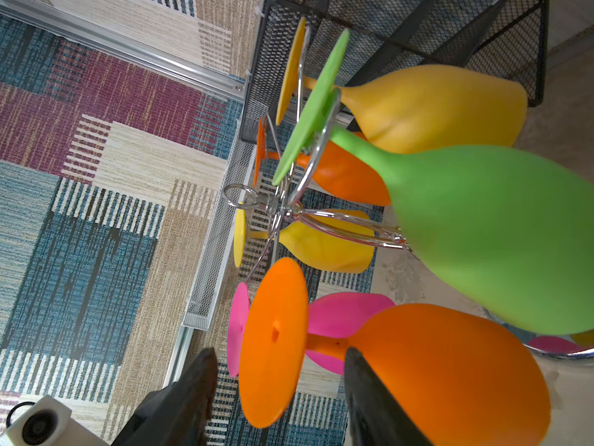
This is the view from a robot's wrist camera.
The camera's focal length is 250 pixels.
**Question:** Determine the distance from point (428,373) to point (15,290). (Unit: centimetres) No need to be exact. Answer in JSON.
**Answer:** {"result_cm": 69}

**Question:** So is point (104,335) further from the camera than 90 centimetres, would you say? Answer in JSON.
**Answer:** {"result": false}

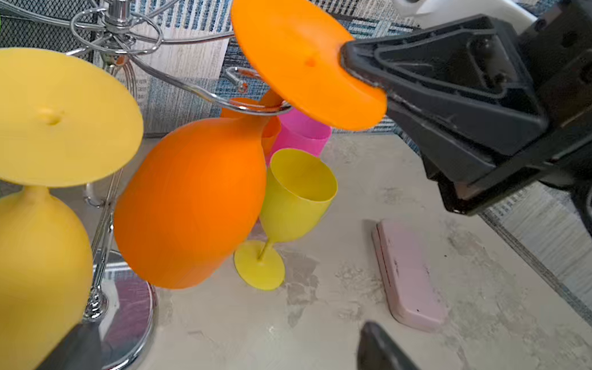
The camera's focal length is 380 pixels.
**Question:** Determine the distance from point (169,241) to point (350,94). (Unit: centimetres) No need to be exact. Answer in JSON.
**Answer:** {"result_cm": 12}

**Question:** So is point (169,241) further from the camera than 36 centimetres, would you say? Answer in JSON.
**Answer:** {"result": false}

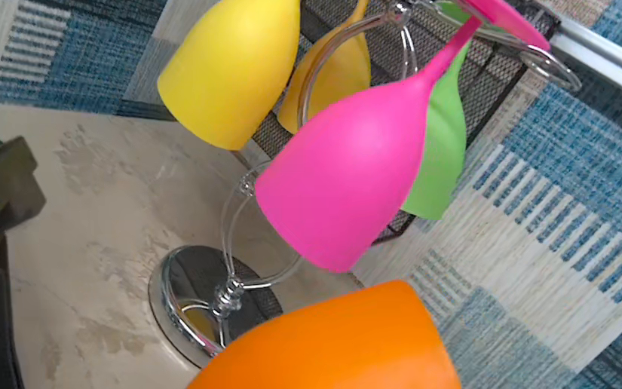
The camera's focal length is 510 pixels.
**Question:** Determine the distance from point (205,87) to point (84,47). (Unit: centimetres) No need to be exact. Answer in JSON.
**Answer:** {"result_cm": 42}

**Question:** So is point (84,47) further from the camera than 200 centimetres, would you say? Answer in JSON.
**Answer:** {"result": false}

